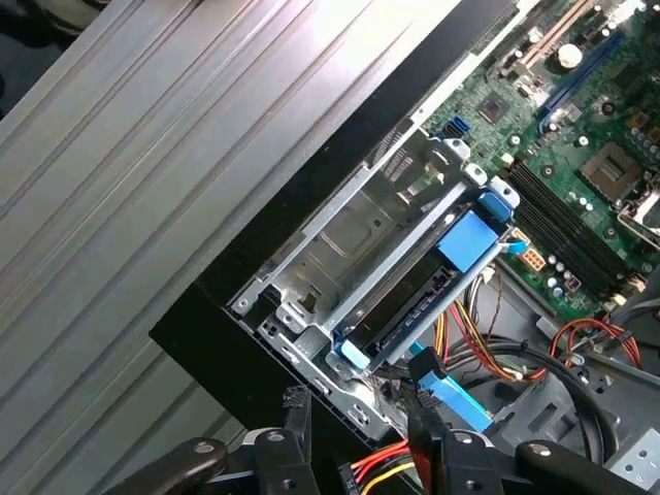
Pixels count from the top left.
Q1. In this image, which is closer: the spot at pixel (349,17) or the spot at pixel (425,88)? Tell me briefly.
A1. The spot at pixel (425,88).

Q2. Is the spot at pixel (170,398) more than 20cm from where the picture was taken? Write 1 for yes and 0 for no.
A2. 1

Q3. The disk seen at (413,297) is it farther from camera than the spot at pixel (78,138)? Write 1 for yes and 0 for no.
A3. 0

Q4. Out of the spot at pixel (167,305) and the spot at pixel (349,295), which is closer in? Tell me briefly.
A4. Pretty sure it's the spot at pixel (349,295).

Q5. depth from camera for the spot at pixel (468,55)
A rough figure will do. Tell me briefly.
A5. It's 20cm away.

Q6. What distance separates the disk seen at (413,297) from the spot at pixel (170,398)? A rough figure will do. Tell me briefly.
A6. Straight line: 27cm.

